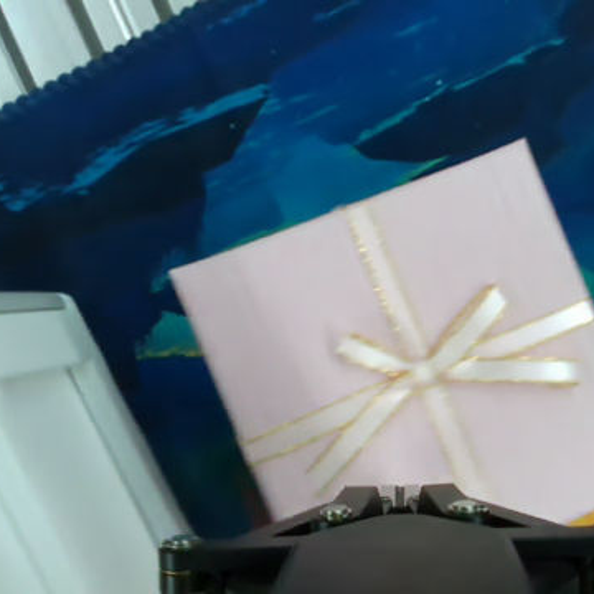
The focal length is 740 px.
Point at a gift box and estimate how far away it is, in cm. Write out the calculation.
Position in the image: (401, 332)
Endpoints: (242, 449), (591, 304)
Apparent size = √((591 − 242)² + (449 − 304)²) = 378 px
Physical size ≈ 14.7 cm
Depth = focal length × physical size ÷ apparent size = 740 × 14.7 ÷ 378 = 28.8 cm
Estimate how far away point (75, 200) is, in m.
0.379
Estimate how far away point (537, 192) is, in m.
0.300
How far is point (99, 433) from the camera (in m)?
0.367
